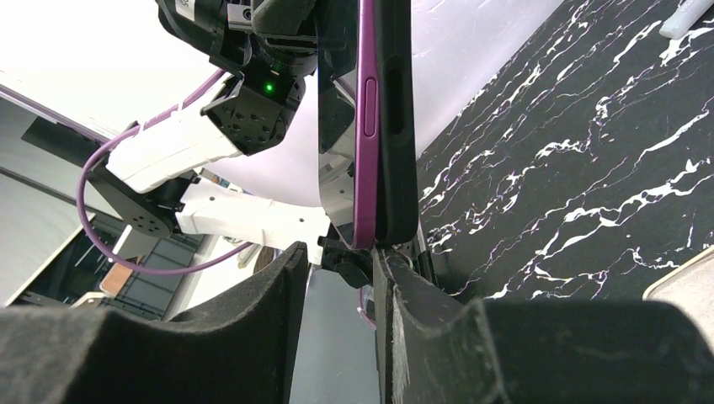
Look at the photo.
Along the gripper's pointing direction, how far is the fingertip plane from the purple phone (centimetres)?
3.3
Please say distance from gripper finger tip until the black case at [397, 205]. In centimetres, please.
3.9
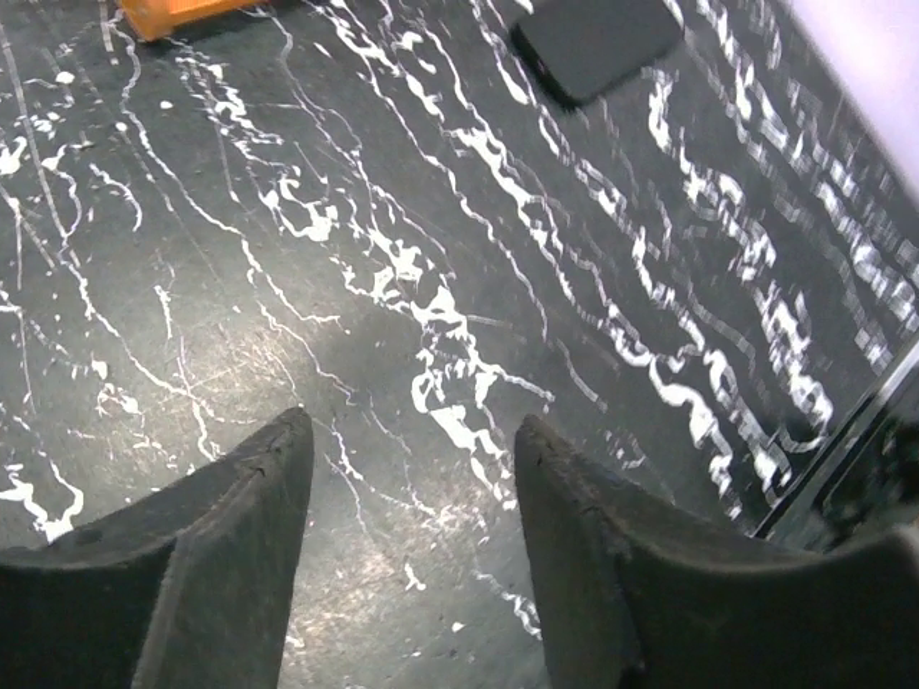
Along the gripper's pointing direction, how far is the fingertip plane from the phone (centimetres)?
37.8
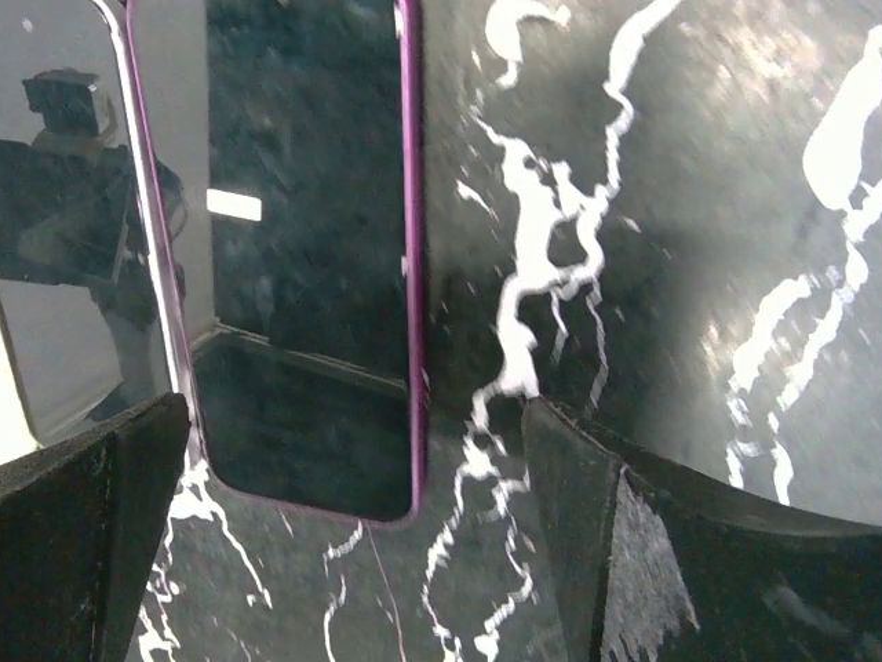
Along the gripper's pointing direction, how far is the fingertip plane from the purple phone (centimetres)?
3.5
